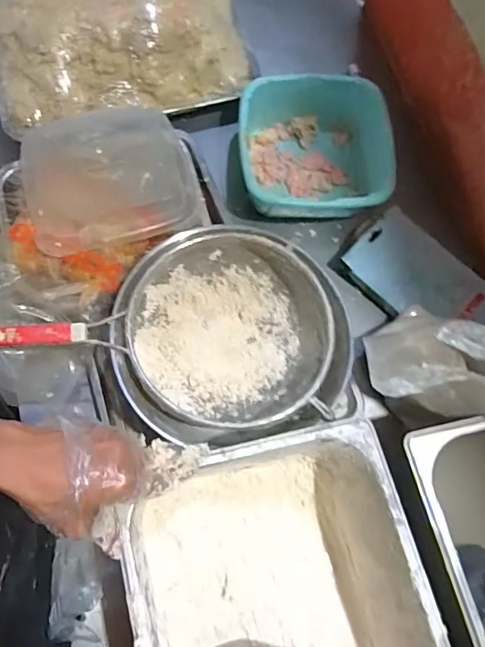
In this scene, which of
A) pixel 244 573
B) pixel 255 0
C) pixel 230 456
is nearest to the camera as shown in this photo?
pixel 230 456

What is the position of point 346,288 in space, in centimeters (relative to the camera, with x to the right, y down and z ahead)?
(13.9, -4.7, 71.5)

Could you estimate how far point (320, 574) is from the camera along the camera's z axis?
591mm

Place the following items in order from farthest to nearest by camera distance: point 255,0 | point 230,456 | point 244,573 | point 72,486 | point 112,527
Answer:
point 255,0 → point 244,573 → point 230,456 → point 112,527 → point 72,486

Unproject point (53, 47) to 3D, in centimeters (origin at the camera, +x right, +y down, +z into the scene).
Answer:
(-25.6, -36.8, 62.8)

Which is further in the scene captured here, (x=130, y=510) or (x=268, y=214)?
(x=268, y=214)

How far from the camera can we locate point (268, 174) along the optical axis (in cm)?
73.7

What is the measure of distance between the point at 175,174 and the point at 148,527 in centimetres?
41.2

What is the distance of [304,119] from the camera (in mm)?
750

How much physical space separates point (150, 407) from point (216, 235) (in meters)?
0.216

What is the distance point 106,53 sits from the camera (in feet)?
2.123

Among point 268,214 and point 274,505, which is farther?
point 268,214

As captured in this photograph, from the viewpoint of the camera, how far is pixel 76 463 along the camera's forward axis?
0.368 metres

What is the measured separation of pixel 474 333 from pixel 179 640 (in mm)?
431

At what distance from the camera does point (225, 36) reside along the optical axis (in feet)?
2.322

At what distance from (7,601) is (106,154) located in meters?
0.489

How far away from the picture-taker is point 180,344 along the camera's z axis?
58.7 centimetres

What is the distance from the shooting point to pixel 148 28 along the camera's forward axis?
0.652 meters

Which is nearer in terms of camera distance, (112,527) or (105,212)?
(112,527)

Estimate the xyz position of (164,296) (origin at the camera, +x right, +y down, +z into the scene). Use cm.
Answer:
(-10.2, -3.3, 60.2)

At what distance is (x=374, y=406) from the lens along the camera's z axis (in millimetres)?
660

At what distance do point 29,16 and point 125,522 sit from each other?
65.5 centimetres

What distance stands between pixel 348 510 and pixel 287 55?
78.1 cm
